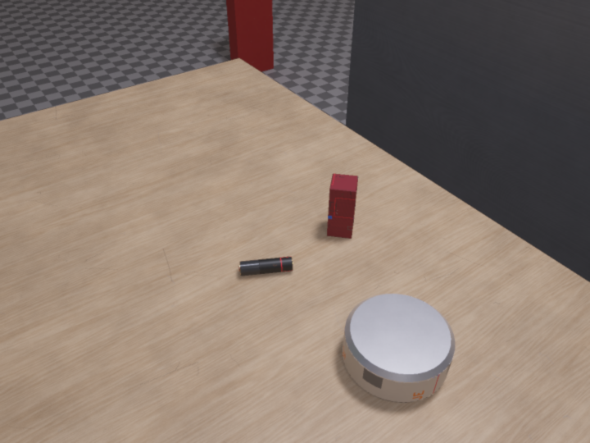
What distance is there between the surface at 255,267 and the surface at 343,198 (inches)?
4.3 inches
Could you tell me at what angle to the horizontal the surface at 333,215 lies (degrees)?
90 deg
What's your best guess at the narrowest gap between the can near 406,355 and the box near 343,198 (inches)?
4.1 inches
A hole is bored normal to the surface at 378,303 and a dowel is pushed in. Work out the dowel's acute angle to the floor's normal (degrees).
0 deg
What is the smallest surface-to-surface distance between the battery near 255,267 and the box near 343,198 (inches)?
2.2 inches
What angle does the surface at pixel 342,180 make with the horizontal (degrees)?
0 deg
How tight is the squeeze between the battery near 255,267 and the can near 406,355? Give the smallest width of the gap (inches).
3.3 inches
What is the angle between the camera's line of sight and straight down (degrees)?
50 deg
